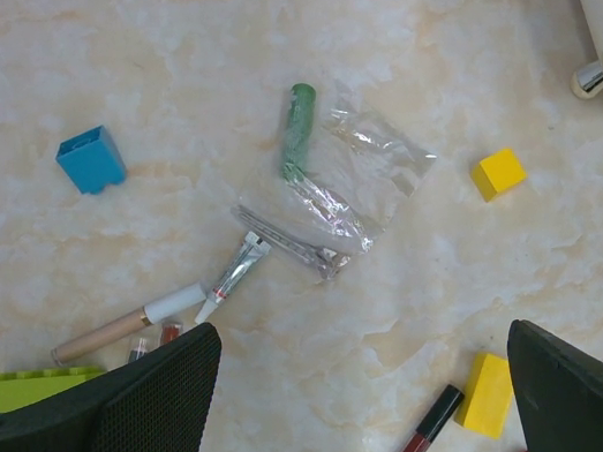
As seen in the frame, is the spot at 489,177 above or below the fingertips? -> Above
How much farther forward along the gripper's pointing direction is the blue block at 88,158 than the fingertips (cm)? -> 18.4 centimeters
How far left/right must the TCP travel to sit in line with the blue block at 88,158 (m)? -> Left 0.182 meters
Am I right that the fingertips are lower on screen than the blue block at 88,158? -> Yes
